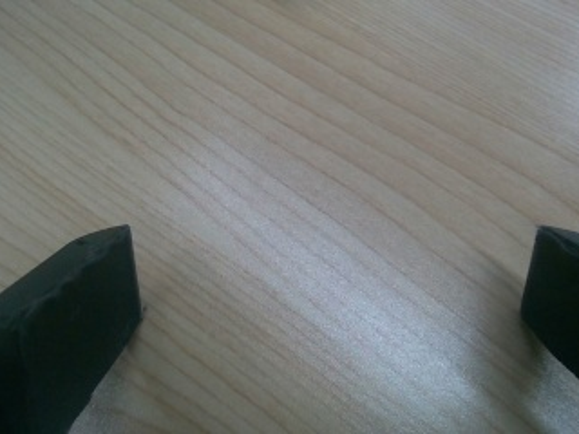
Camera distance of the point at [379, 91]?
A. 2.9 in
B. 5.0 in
B.
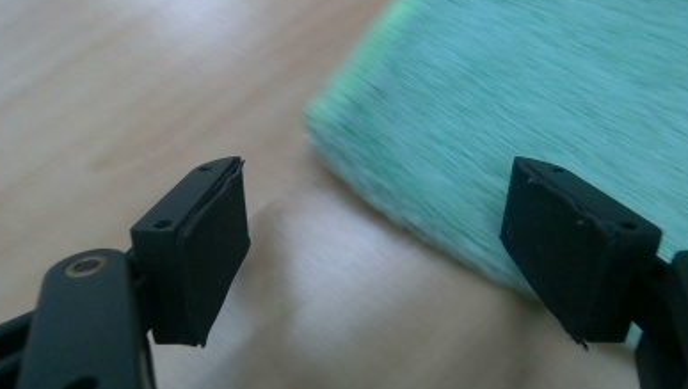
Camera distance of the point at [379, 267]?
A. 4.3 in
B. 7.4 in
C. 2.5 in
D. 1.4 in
A.
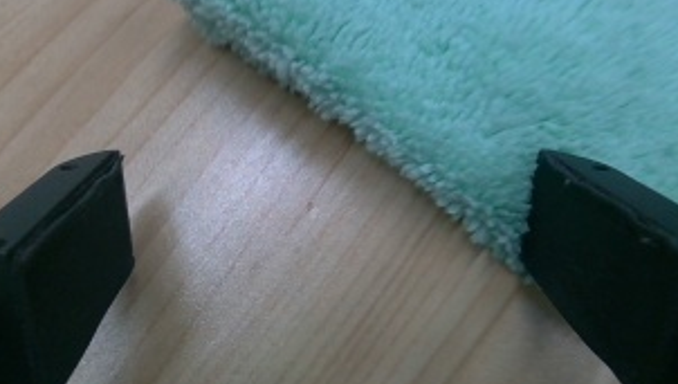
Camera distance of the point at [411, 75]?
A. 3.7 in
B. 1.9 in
A.
